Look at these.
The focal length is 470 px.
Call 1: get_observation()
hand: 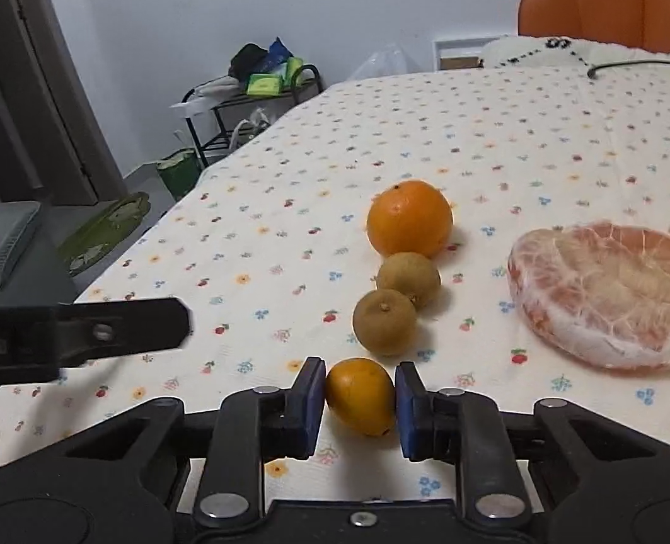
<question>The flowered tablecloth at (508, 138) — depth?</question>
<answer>That's 32 centimetres.</answer>
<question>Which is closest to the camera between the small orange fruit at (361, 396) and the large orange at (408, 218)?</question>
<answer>The small orange fruit is closer.</answer>
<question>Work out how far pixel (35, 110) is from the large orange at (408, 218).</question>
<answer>Roughly 306 centimetres.</answer>
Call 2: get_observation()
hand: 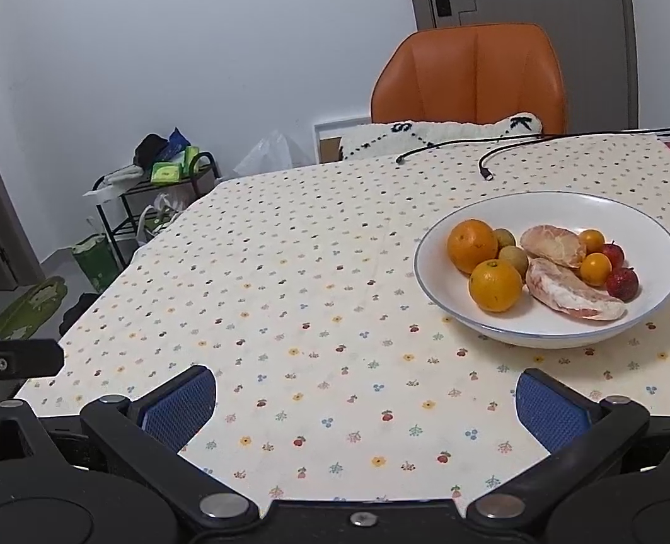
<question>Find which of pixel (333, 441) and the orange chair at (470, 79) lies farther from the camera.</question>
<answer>The orange chair at (470, 79) is the farther one.</answer>
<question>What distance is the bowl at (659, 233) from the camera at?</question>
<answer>31 centimetres from the camera.</answer>
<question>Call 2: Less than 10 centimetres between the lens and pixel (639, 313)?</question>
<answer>no</answer>
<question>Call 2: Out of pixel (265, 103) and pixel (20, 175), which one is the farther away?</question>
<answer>I'd go with pixel (20, 175).</answer>
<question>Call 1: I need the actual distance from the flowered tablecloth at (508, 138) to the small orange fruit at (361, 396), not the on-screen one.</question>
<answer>I'd say 27 centimetres.</answer>
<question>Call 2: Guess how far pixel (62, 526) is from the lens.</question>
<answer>Maybe 5 centimetres.</answer>
